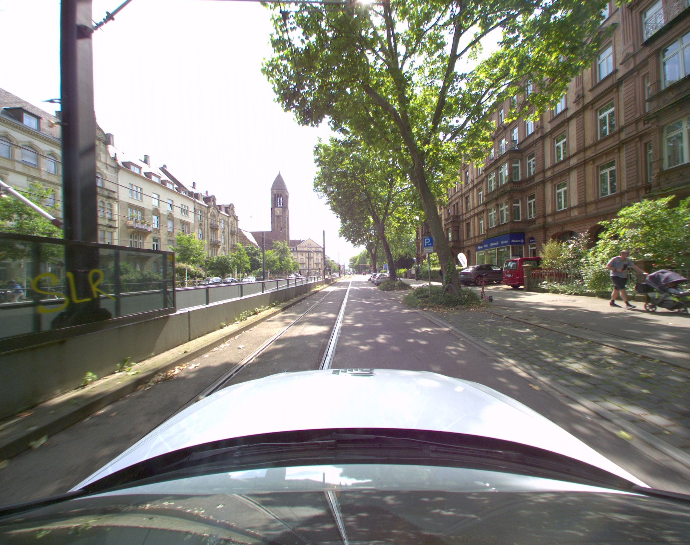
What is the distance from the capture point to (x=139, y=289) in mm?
29572

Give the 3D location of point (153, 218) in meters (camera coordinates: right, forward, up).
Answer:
(-31.47, 41.38, 8.33)

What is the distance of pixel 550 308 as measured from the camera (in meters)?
8.65

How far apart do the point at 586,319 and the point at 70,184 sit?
35.4 ft

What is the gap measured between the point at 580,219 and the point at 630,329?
1688 cm

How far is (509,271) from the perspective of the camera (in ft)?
54.6

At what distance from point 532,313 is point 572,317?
3.00ft

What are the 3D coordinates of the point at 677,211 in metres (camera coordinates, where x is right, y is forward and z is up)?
(13.39, 10.56, 2.41)

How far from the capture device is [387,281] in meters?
26.2

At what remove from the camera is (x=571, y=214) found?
1902cm

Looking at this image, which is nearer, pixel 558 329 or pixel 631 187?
pixel 558 329

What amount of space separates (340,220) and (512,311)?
20.1 meters

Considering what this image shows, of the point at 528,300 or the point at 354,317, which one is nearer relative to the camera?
the point at 354,317

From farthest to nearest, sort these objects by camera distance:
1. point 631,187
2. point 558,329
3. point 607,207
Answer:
1. point 607,207
2. point 631,187
3. point 558,329

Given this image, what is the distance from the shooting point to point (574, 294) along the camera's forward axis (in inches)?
466

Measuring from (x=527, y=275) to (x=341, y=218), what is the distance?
56.2 ft

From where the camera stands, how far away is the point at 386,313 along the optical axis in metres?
9.67

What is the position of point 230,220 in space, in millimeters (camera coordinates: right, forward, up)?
(-29960, 64566, 12544)

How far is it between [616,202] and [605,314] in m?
13.4

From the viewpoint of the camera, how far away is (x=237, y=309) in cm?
780

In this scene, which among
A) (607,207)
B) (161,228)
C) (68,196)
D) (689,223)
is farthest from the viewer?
(161,228)

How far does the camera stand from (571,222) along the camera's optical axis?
19057mm

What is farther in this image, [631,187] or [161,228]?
[161,228]
